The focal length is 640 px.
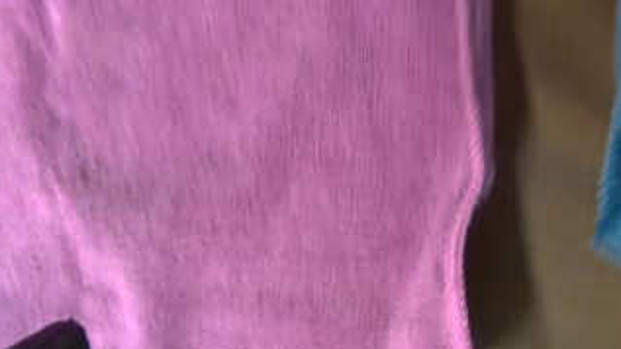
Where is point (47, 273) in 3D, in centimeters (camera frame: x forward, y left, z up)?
(24.2, 9.3, -3.5)

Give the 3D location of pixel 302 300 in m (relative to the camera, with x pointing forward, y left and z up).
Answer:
(0.208, 0.002, -0.040)

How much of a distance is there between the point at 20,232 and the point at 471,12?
17.6cm

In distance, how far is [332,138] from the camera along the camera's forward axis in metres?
0.190

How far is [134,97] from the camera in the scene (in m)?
0.211

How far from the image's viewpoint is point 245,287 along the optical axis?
21.5 cm

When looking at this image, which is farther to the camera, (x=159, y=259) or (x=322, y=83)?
(x=159, y=259)

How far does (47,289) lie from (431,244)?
0.143 meters

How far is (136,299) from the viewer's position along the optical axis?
9.00 inches

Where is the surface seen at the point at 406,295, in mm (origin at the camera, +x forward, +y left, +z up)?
(195, -30, -37)

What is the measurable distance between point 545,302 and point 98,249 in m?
0.148

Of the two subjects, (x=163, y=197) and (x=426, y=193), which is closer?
(x=426, y=193)

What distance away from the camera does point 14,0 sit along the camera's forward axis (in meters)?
0.217

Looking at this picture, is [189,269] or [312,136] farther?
[189,269]

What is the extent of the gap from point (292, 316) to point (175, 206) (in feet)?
0.170

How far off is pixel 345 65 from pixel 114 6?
0.077m

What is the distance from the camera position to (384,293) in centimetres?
19.7

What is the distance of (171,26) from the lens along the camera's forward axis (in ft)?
0.654

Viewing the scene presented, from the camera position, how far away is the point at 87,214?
0.744 ft

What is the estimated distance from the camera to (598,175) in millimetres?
166

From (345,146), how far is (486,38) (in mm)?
52
